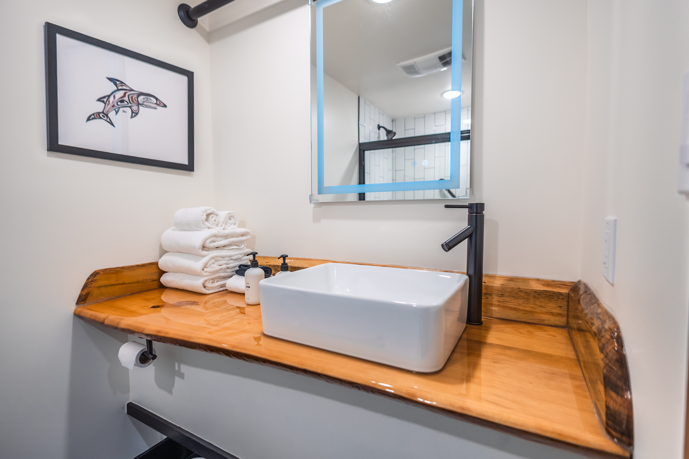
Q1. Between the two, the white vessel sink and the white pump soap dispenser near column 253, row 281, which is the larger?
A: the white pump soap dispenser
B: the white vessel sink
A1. B

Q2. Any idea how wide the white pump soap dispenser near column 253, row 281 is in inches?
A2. 2 inches

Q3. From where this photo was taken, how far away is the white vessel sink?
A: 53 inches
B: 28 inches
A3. B

